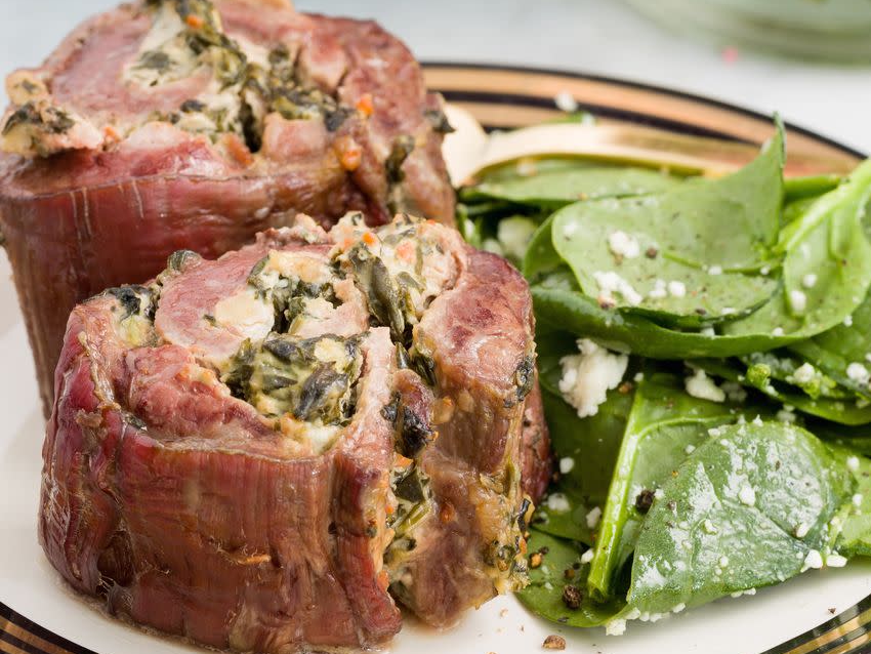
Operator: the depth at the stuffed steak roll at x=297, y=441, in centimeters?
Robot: 44.1
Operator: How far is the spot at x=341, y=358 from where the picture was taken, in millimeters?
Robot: 450
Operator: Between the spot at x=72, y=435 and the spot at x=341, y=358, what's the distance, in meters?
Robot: 0.043
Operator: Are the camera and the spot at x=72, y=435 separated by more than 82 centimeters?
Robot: no
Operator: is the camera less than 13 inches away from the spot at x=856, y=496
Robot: no
